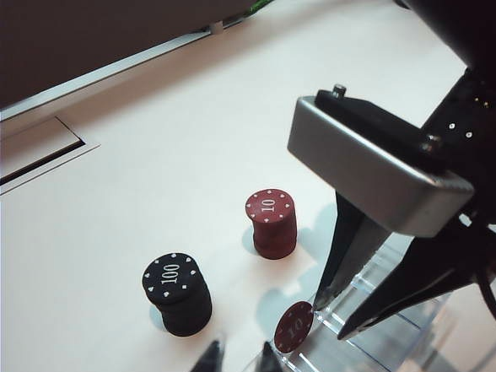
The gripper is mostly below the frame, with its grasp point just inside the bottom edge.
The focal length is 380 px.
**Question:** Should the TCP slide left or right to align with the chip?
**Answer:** Right.

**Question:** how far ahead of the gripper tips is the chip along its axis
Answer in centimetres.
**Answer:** ~12.9cm.

